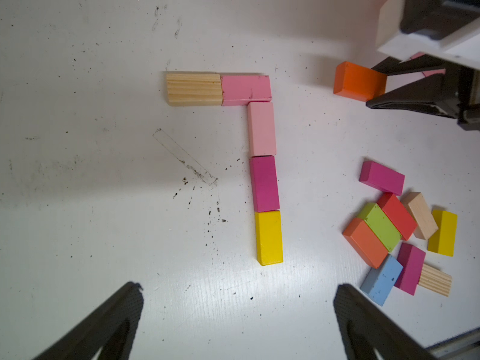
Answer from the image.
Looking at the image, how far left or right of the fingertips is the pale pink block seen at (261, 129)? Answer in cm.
right 2.7
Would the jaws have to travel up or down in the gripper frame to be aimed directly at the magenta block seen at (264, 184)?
down
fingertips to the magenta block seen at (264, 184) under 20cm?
Yes.
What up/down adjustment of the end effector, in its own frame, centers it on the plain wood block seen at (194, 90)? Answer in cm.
up 7.0
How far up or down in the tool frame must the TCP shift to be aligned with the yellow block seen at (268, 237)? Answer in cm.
down 7.5
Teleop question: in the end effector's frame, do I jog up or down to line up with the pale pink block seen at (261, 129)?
up
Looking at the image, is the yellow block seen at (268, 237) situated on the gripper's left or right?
right
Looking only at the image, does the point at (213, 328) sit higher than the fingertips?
No.
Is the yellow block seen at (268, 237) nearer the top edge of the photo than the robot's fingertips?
Yes.
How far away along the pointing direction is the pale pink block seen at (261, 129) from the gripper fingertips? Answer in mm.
177
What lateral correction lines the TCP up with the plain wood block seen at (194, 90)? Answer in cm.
left 5.0
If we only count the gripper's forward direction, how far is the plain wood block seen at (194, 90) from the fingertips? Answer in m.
0.179
